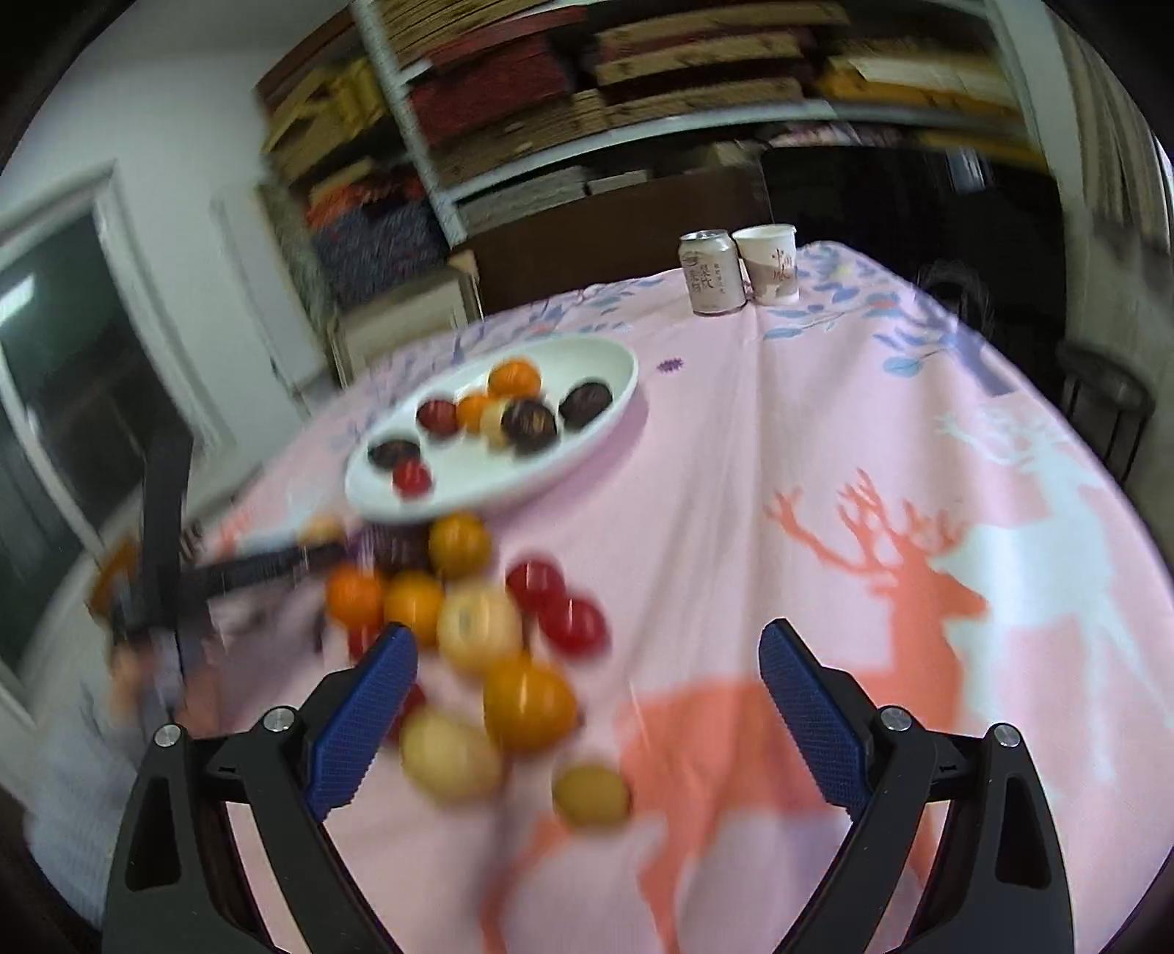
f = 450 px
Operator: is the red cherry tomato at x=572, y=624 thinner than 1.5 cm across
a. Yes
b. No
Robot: b
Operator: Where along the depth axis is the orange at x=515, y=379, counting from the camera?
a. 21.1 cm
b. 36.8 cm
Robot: b
